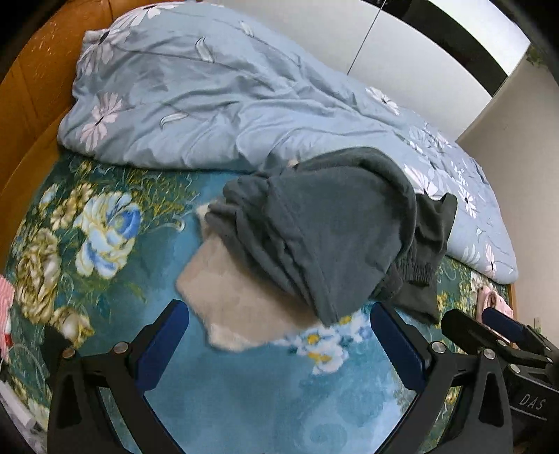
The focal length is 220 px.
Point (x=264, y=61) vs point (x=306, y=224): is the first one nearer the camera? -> No.
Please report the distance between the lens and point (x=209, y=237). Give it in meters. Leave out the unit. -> 0.360
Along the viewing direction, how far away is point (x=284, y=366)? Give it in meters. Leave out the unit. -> 0.327
